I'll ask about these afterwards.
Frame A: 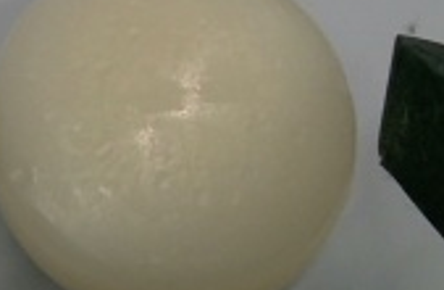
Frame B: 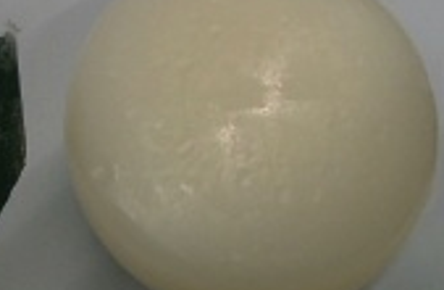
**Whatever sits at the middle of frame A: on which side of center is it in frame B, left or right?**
right

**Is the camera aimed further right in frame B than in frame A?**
no

